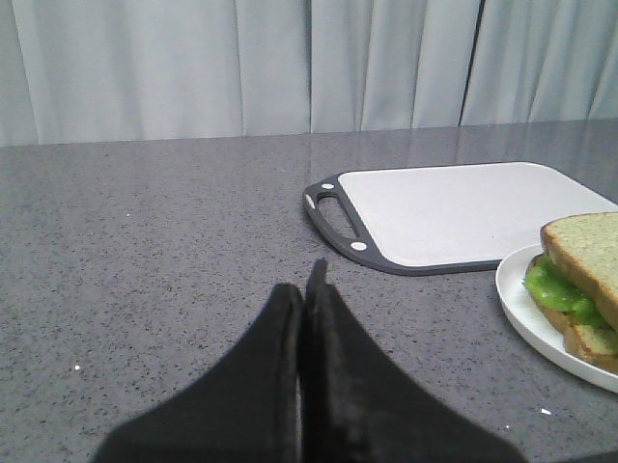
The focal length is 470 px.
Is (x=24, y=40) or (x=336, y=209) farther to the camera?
(x=24, y=40)

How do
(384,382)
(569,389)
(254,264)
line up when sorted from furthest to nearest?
(254,264) → (569,389) → (384,382)

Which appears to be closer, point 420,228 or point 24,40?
point 420,228

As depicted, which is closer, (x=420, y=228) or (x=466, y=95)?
(x=420, y=228)

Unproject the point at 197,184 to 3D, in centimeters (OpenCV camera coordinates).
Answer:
(-14.8, -3.3, 62.4)

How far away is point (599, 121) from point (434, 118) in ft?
1.09

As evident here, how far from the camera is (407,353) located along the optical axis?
1.127 ft

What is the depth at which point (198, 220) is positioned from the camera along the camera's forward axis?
529 mm

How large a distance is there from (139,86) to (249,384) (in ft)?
2.50

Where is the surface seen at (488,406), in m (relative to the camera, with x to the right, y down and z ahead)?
(0.113, 0.124, 0.302)

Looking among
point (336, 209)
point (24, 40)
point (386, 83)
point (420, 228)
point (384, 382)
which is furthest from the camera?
point (386, 83)

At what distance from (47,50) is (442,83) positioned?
638mm

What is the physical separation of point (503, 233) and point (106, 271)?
0.39 m

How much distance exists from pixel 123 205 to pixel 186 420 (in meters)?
0.54

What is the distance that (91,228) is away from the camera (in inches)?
20.07

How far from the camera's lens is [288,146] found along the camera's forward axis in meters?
0.77

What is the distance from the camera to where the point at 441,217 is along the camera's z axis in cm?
53.1

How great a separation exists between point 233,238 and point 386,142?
394 mm

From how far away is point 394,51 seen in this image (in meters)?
0.81

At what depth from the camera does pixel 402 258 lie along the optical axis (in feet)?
1.48

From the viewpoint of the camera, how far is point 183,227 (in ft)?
1.69

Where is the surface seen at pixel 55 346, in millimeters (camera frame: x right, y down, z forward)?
(-184, 99, 346)

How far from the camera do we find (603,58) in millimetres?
884
